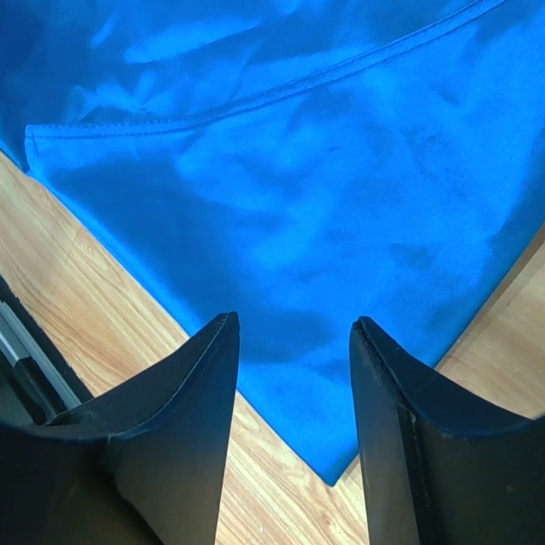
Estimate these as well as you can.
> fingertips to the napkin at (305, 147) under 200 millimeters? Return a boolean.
true
